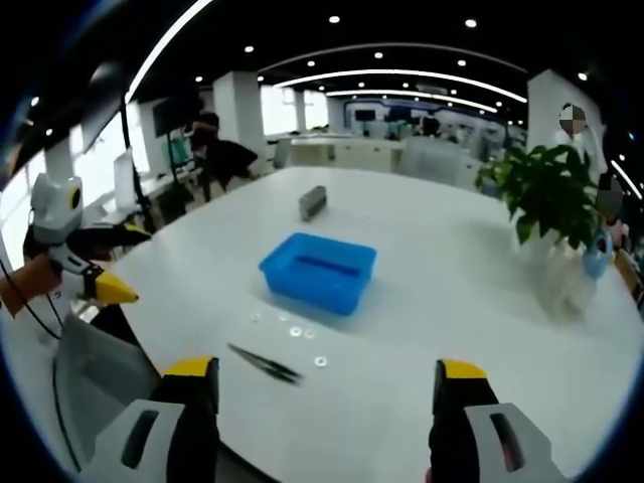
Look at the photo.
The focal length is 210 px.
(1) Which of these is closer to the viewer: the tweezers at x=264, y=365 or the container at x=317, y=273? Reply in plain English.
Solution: The tweezers is closest.
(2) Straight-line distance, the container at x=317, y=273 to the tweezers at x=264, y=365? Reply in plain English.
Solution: About 20.0 centimetres, straight-line.
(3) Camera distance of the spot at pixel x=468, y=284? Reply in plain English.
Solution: Its depth is about 35.1 centimetres.
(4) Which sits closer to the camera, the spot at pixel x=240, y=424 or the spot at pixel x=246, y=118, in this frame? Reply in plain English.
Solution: The nearer one is the spot at pixel x=240, y=424.
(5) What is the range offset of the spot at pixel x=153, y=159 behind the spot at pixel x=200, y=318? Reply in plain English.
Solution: 217.3 centimetres behind.
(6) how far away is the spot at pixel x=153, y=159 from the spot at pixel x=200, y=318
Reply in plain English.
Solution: 392.2 centimetres or so.
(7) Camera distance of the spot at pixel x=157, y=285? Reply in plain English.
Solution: 38.0 centimetres from the camera.
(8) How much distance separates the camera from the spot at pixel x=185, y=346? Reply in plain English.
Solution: Roughly 26.1 centimetres.
